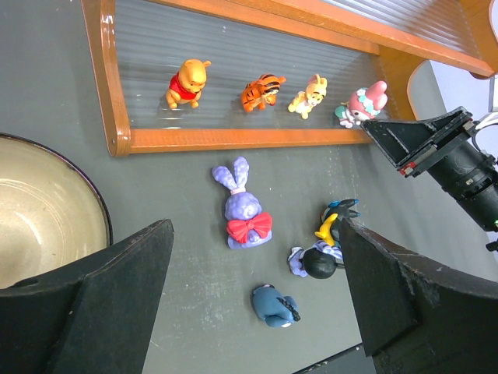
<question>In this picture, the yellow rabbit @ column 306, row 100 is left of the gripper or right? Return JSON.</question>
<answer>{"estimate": "right"}</answer>
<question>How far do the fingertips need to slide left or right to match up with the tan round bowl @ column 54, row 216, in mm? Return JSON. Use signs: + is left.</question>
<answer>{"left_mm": 135}</answer>
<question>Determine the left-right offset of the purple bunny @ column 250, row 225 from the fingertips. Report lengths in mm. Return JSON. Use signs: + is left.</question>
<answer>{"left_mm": 4}</answer>
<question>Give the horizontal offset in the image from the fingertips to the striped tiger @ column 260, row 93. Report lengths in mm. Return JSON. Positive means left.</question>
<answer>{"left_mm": -5}</answer>
